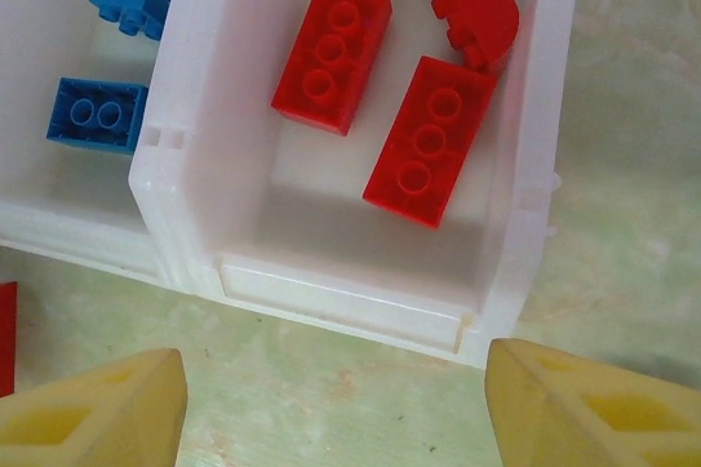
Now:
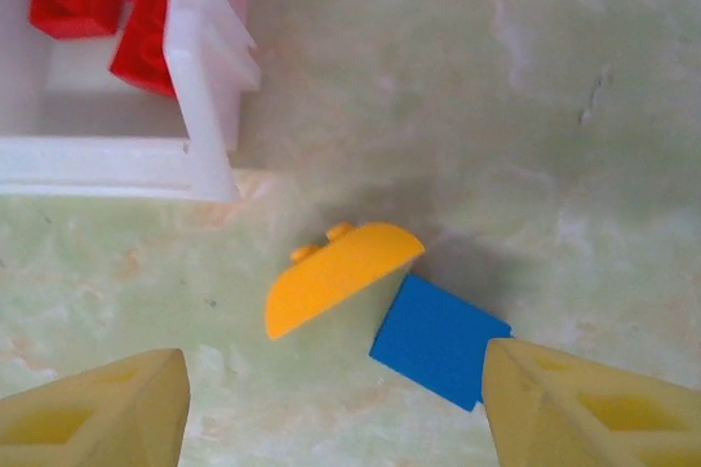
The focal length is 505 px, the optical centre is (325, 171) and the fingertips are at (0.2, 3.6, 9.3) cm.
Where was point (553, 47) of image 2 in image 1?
out of view
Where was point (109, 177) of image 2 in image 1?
[363, 320]
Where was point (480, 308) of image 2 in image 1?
out of view
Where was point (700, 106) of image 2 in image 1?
out of view
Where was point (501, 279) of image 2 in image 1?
out of view
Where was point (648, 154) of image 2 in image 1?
out of view
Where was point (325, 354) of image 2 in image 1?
out of view
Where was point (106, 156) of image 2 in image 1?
[369, 302]
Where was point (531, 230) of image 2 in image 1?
out of view
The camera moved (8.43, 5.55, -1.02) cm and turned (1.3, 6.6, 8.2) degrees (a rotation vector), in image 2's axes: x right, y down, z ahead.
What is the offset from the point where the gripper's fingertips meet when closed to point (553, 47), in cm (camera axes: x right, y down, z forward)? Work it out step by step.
Match in image 1: out of view, so can't triangulate
Depth: about 21.0 cm
Right of the camera = (x - centre x) * depth / focal length = (553 - 325) * 21.0 / 505 = 9.5 cm
Down from the camera = (y - centre y) * depth / focal length = (47 - 171) * 21.0 / 505 = -5.2 cm
Offset = (right, down, depth) - fingertips = (9.5, -5.2, 21.0) - (0.2, 3.6, 9.3) = (9.3, -8.8, 11.7) cm
Would the fingertips close on that exact spot? no
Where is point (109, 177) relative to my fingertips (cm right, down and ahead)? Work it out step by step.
Match in image 1: (363, 320)
Lens distortion: small
With the camera's turn undone = (363, 320) rotated by (-1.3, -6.6, -8.2) degrees = (327, 329)
Disparity in x = 327 - 109 = 218 px
Pixels from centre = 327 - 325 = 2 px
Depth = (focal length * move right - pixels from centre * move ahead) / disparity = (505 * 8.43 - 2 * (-1.02)) / 218 = (4257.15 - (-2.04)) / 218 = 4259.19 / 218 = 19.5 cm
Right of the camera = (x - centre x) * depth / focal length = (109 - 325) * 19.5 / 505 = -8.3 cm
Down from the camera = (y - centre y) * depth / focal length = (177 - 171) * 19.5 / 505 = 0.2 cm
Offset = (right, down, depth) - fingertips = (-8.3, 0.2, 19.5) - (0.2, 3.6, 9.3) = (-8.5, -3.4, 10.2) cm
Would the fingertips close on that exact spot? no
